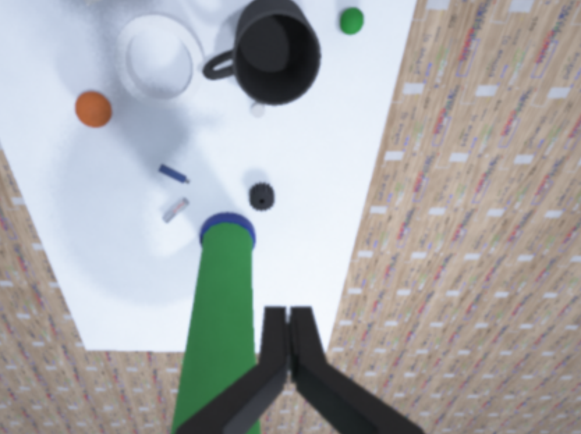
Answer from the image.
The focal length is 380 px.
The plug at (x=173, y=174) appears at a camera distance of 20.7 inches.
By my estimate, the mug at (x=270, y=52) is 17.7 inches from the camera.
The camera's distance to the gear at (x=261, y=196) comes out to 21.2 inches.
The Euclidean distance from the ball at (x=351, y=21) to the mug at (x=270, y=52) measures 3.6 inches.
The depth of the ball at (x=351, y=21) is 16.5 inches.
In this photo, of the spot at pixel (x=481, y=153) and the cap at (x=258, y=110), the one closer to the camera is the cap at (x=258, y=110).
